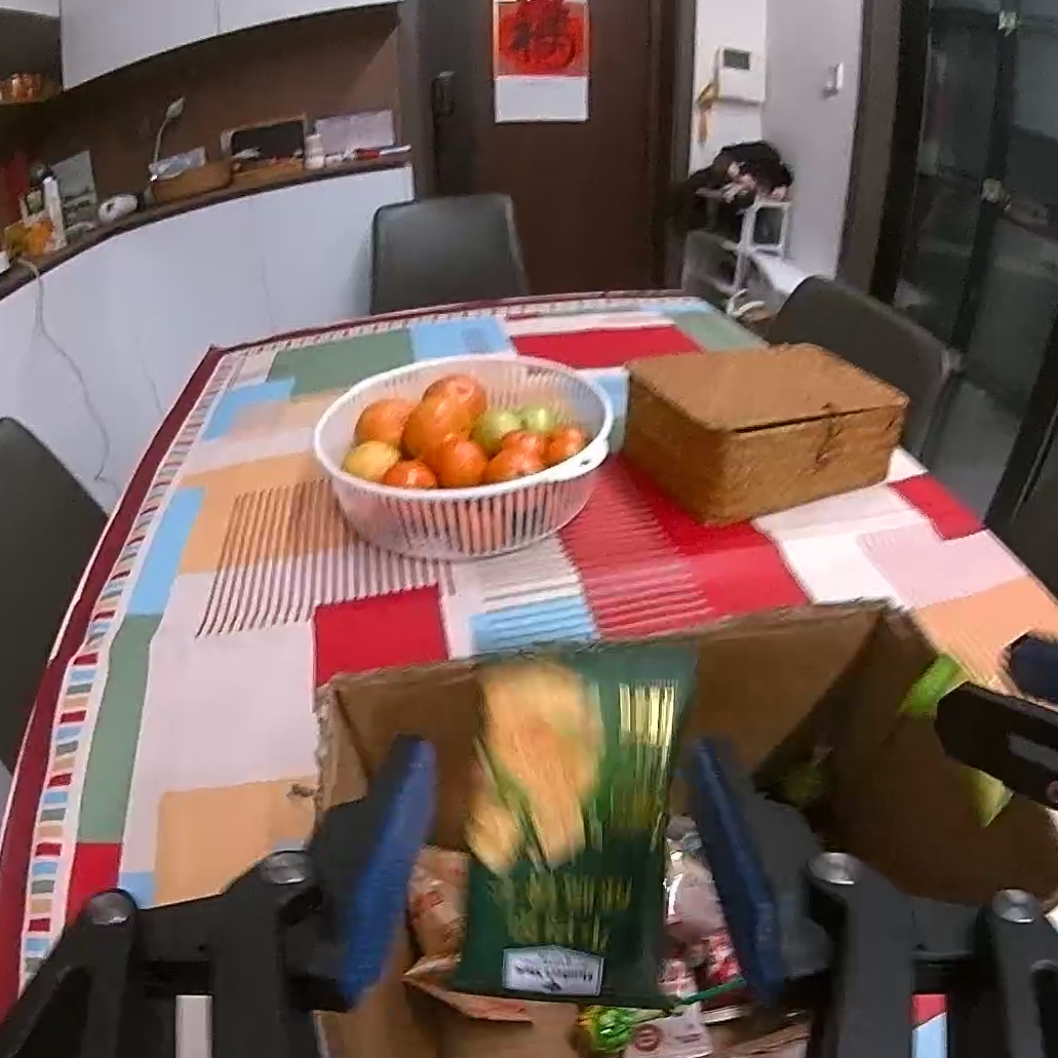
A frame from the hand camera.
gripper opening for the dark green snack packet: 3.7 cm
